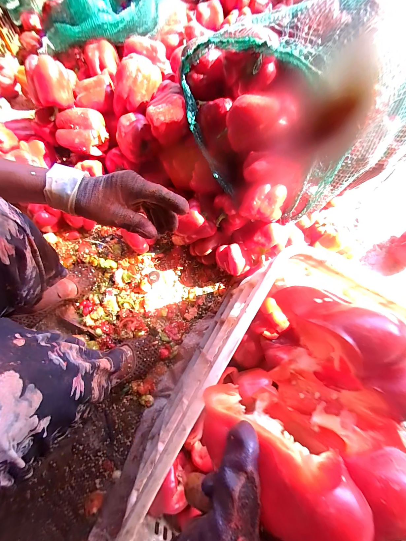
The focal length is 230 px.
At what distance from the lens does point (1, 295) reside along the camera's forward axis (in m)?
0.19

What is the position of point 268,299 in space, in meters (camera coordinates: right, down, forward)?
(0.108, 0.055, 0.418)

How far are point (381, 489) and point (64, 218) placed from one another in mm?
685

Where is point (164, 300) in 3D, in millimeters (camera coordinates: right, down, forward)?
(-113, 87, 608)

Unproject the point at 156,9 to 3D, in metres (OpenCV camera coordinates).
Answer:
(-0.152, -0.775, 0.721)

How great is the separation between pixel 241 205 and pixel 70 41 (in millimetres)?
777

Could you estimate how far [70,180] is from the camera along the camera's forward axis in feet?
0.87

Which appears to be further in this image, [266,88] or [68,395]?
[266,88]

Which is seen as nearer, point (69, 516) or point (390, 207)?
point (69, 516)

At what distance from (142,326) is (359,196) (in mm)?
721

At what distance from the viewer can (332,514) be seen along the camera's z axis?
10.5 centimetres

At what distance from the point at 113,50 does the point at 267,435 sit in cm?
95.4

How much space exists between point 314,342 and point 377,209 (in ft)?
2.33

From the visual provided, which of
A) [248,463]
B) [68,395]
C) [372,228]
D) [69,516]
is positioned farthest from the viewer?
[372,228]

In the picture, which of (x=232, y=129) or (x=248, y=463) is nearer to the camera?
(x=248, y=463)

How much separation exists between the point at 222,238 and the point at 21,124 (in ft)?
2.09

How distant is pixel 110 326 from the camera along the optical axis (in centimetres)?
55.2

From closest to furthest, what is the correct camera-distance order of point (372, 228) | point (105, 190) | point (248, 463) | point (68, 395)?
point (248, 463) → point (68, 395) → point (105, 190) → point (372, 228)

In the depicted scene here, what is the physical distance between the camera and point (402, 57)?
0.38 m

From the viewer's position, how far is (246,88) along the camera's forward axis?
0.49 metres

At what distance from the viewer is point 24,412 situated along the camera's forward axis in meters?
0.11

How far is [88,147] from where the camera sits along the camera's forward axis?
1.812 ft

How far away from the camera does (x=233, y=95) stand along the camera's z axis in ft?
1.59
